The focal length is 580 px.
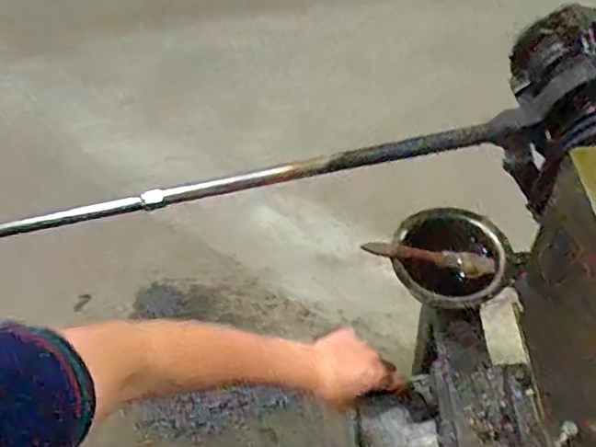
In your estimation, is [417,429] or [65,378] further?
[417,429]

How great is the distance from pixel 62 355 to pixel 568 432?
35.6cm

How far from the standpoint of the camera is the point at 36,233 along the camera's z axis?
599mm

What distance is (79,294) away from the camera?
69.6 cm

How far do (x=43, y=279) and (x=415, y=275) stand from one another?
16.86 inches

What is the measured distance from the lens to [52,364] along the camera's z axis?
339 mm

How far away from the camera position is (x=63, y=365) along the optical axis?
0.34m

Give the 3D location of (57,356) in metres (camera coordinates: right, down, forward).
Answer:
(-0.141, 0.078, 0.338)

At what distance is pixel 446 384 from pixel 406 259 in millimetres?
152

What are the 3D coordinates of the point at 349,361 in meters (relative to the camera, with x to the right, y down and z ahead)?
(0.052, 0.141, 0.592)

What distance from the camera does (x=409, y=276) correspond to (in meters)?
0.67

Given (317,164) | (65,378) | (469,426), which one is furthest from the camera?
(469,426)

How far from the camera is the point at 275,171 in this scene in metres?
0.57

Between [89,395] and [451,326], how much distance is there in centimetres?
43.7

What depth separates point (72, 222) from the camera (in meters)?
0.59

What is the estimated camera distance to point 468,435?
610mm

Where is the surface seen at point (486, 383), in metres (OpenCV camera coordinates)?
(0.205, 0.175, 0.629)

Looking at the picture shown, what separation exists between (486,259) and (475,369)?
12.5cm

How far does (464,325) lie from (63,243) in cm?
45.3

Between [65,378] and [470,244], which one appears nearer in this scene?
[65,378]

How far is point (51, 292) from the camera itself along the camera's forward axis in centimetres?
68.6

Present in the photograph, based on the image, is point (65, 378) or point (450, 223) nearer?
point (65, 378)

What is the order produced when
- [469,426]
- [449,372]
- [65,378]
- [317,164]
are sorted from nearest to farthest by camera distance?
[65,378], [317,164], [469,426], [449,372]
